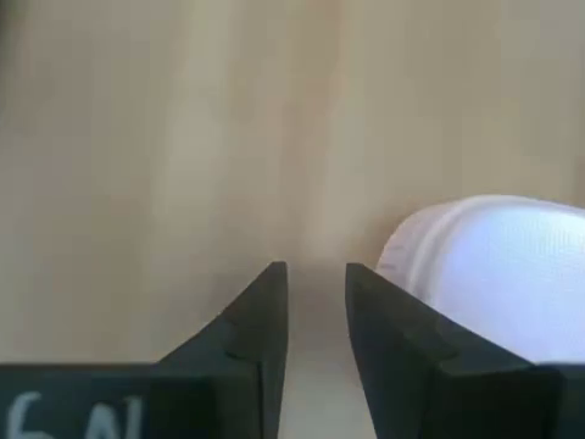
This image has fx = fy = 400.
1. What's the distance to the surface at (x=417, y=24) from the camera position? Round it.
13 cm
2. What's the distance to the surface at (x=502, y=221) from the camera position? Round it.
12 cm
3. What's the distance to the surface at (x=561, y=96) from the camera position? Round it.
15 cm
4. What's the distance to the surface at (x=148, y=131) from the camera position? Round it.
11 cm
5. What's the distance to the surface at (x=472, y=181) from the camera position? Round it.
14 cm
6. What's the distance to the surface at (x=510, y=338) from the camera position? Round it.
13 cm
